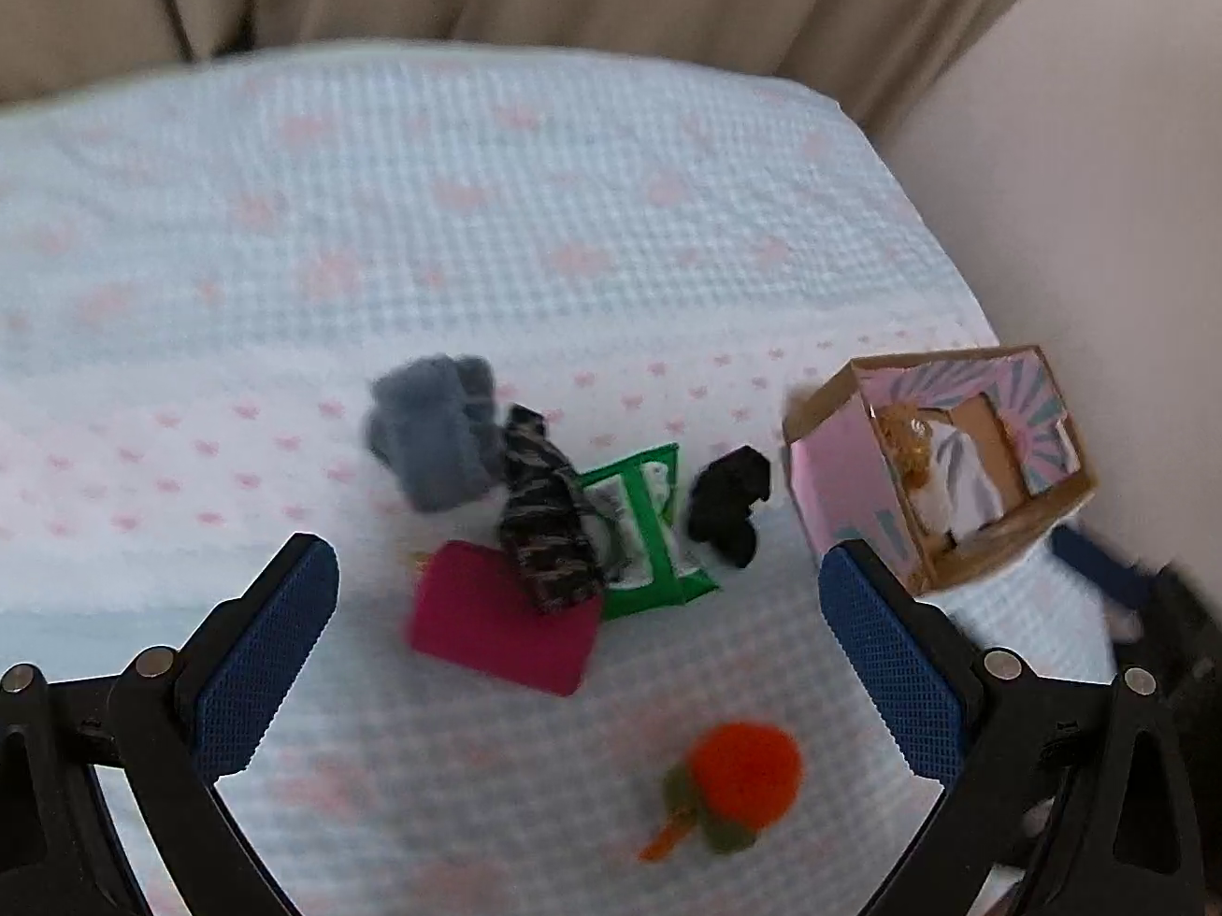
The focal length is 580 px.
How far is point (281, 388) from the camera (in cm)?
35.8
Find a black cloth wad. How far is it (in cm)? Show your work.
Position in the image: (728, 503)
Endpoints: (714, 553), (740, 448)
Apparent span = √((740 − 714)² + (553 − 448)²) = 108 px
Physical span ≈ 7.8 cm
Depth = focal length × physical span / apparent span = 580 × 7.8 / 108 = 41.9 cm
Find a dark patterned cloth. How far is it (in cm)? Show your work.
Position in the image: (549, 536)
Endpoints: (503, 442), (587, 602)
Apparent span = √((587 − 503)² + (602 − 442)²) = 181 px
Physical span ≈ 10.1 cm
Depth = focal length × physical span / apparent span = 580 × 10.1 / 181 = 32.4 cm
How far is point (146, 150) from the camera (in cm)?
41.9
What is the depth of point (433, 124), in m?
0.497
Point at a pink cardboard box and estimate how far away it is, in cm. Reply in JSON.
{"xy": [946, 461], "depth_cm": 46.4}
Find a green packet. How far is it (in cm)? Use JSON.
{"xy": [647, 545], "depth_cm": 33.4}
